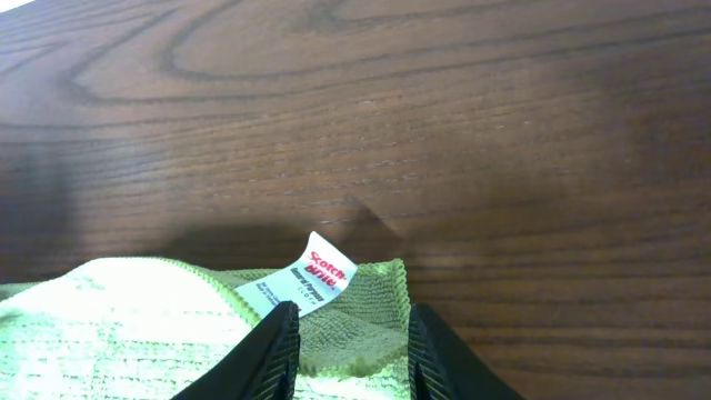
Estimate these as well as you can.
Which of the cloth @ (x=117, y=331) and the small white tag has the smaller distance to the fingertips? Answer: The small white tag.
